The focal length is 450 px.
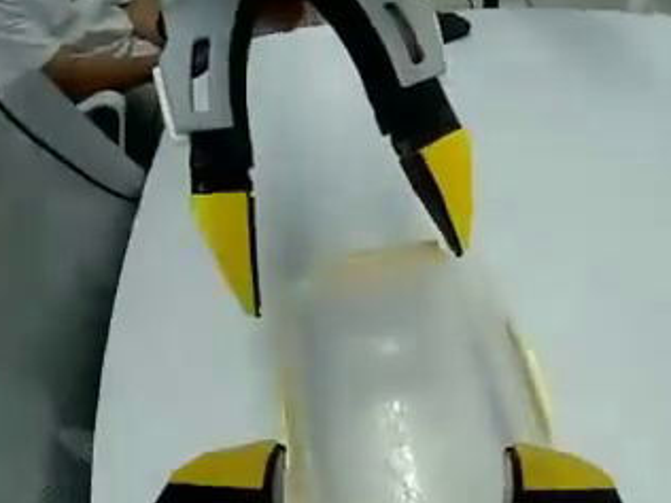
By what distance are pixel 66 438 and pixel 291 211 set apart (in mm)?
257

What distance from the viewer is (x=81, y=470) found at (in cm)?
26.8

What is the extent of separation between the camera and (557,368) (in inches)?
9.55

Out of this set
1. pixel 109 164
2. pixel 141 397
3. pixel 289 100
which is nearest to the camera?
pixel 141 397

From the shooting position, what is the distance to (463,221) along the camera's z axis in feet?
0.561

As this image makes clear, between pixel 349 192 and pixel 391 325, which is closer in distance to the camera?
pixel 391 325

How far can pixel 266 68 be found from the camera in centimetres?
52.5

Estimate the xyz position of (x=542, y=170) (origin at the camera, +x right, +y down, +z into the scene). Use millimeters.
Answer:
(175, -68, 348)

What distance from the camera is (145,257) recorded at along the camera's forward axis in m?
0.352

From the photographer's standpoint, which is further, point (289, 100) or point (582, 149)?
point (289, 100)

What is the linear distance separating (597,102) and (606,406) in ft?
1.096

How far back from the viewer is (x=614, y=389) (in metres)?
0.225

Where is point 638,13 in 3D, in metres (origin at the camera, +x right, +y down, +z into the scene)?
(0.507, -0.406, 0.553)

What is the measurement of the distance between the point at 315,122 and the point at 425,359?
0.270 m

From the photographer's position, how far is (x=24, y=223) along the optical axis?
0.296 meters

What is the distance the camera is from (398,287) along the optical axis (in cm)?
29.9

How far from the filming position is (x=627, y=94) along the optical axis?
0.406 meters

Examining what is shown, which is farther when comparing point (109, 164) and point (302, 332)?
point (109, 164)

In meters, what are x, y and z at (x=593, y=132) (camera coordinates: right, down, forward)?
(0.249, -0.115, 0.371)

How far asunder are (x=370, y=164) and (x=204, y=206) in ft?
0.818

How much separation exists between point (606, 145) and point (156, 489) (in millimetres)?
459

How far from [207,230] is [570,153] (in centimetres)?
33.6

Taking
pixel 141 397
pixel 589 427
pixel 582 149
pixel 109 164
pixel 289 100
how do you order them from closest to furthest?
1. pixel 589 427
2. pixel 141 397
3. pixel 582 149
4. pixel 109 164
5. pixel 289 100
